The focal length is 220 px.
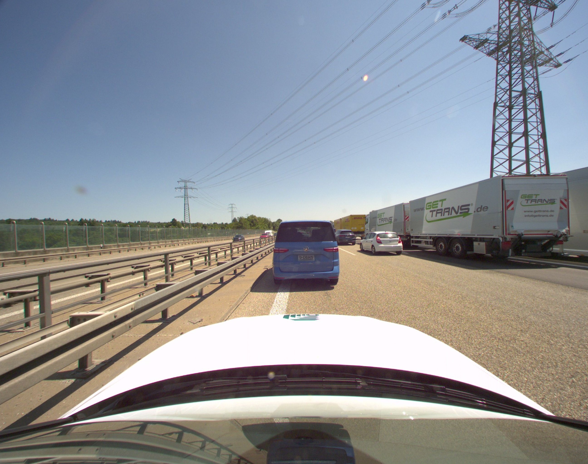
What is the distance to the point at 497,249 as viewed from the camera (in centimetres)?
965

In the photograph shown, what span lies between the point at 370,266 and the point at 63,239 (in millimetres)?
29777

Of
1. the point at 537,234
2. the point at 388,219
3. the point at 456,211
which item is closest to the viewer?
the point at 537,234

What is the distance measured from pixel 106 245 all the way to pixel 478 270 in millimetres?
35158

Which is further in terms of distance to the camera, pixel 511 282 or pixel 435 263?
pixel 435 263

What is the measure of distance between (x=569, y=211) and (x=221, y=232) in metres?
67.0

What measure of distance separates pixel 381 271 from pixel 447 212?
271 inches

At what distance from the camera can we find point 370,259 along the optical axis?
11725 millimetres

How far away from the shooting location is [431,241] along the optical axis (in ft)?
45.0

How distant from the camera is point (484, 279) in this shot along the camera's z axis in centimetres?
658

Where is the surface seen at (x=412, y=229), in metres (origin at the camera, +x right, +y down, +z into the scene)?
(8.23, -0.10, 15.82)

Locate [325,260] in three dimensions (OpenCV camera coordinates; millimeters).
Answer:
(714, 778, 5776)

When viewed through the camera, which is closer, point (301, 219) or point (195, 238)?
point (301, 219)

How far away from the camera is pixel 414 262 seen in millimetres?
10168

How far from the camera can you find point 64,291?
14.7 ft

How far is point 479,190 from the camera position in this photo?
32.5ft

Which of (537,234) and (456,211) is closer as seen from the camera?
(537,234)

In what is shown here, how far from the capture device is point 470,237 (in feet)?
36.8

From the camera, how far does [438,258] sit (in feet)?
38.0

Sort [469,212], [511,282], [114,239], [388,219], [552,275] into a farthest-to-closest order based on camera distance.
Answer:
[114,239]
[388,219]
[469,212]
[552,275]
[511,282]

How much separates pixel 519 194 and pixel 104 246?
3678 cm

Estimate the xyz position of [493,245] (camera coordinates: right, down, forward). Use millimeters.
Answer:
(8509, 623, 9608)

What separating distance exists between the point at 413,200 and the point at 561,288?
10.7 metres
